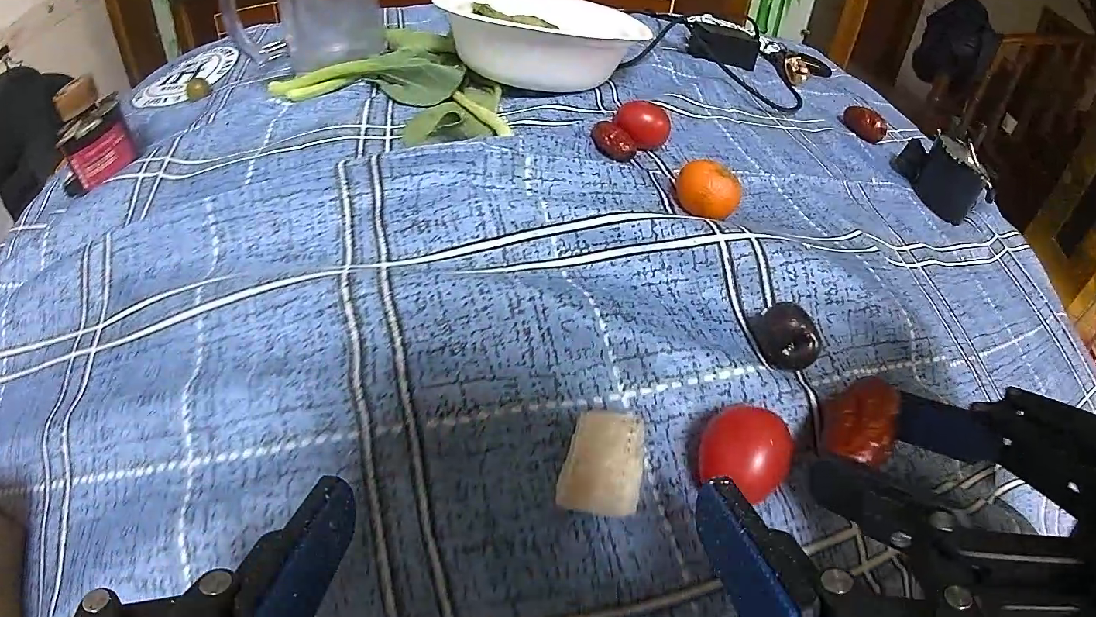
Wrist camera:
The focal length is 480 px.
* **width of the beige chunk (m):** 0.02
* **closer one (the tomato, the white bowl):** tomato
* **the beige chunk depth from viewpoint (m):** 0.12
